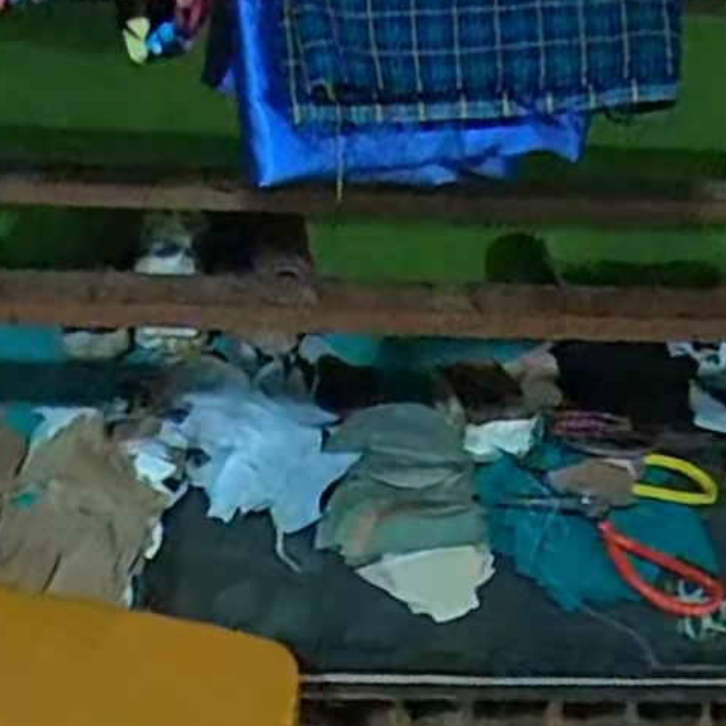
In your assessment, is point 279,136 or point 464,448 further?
point 464,448

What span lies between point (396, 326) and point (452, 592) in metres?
0.239

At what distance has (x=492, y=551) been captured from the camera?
858mm

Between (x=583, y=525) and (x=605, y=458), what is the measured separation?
0.242ft

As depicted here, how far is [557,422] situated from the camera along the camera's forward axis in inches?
38.13

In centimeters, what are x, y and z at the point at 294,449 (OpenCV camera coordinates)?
(-5.9, 7.5, 90.7)

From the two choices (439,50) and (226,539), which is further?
(226,539)

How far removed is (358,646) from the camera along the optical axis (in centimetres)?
81.3

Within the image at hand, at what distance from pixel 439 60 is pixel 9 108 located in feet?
1.892

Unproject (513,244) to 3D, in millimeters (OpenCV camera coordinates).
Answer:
(154, -121, 1080)

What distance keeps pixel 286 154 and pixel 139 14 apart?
0.339 ft

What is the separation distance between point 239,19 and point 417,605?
1.575 ft

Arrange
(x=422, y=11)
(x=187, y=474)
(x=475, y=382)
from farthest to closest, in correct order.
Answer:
(x=475, y=382), (x=187, y=474), (x=422, y=11)

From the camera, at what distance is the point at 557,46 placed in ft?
1.829

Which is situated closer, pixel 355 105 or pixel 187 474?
pixel 355 105

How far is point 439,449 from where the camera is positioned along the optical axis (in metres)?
0.901

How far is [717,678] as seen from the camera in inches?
32.04

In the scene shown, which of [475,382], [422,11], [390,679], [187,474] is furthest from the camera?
[475,382]

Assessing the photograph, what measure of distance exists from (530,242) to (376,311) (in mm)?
403

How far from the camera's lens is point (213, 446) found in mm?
903

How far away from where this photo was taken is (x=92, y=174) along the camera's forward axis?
0.972 metres

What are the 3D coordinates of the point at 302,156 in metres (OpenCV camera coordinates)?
(-0.033, -0.112, 0.575)

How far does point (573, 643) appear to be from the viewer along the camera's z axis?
2.673 ft
